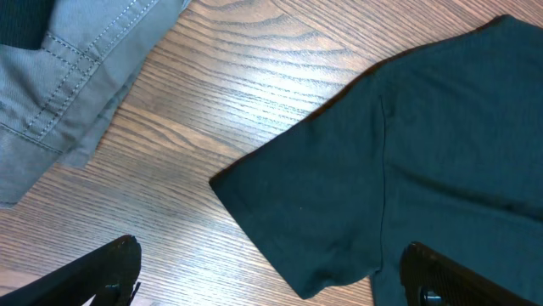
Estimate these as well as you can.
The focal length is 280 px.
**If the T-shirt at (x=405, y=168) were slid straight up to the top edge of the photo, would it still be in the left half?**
No.

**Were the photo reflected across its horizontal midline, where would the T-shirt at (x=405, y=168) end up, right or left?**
Right.

